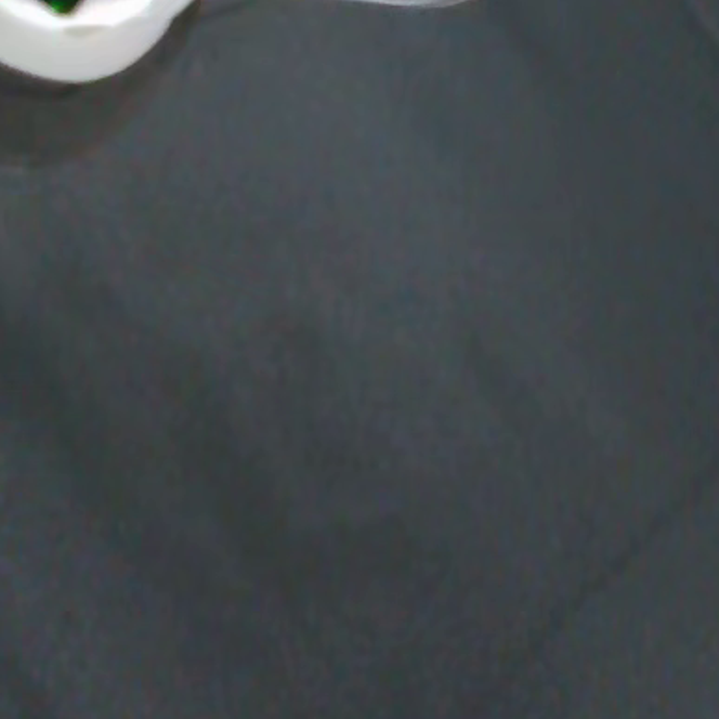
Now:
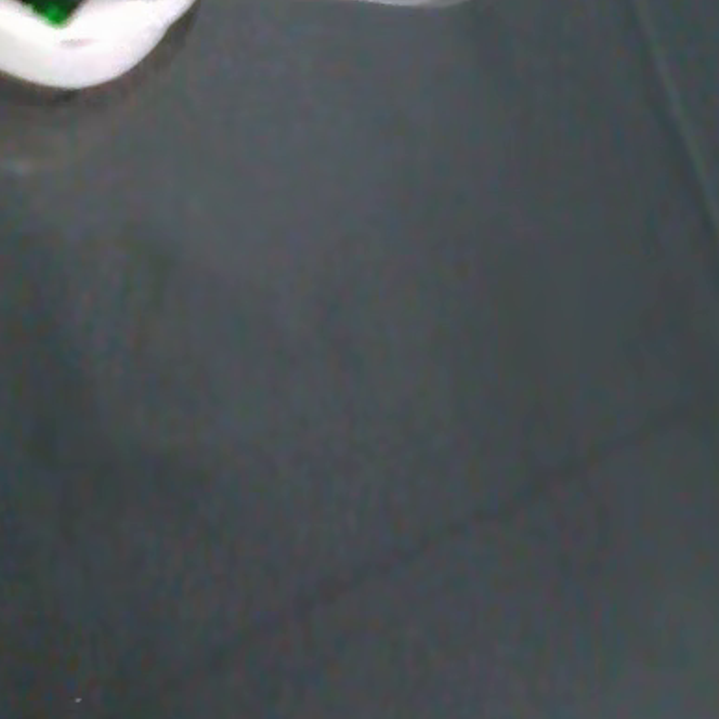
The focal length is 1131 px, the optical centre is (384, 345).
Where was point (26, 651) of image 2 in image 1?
out of view
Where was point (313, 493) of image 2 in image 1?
[511, 525]
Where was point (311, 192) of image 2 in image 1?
[420, 237]
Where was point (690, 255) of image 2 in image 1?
out of view
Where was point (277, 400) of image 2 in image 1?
[450, 443]
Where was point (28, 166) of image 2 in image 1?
[162, 281]
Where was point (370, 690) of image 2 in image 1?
[627, 707]
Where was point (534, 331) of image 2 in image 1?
[667, 315]
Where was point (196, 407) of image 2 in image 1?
[378, 470]
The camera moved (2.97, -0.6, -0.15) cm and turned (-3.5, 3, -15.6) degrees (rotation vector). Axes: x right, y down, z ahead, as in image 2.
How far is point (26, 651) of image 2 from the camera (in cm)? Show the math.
In image 1: out of view, so can't triangulate
Depth ≈ 29.2 cm
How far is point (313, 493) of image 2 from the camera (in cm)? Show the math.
In image 1: (511, 525)
Lens distortion: small
With the camera's turn undone = (511, 525) rotated by (3.5, -3, 15.6) degrees = (408, 474)
Parallax in x = 408 - 313 = 95 px
Pixels from centre = 408 - 384 = 24 px
Depth = (focal length × move right - pixels from centre × move ahead) / parallax = (1131 × 2.97 - 24 × (-0.15)) / 95 = (3359.07 - (-3.6)) / 95 = 3362.67 / 95 = 35.4 cm
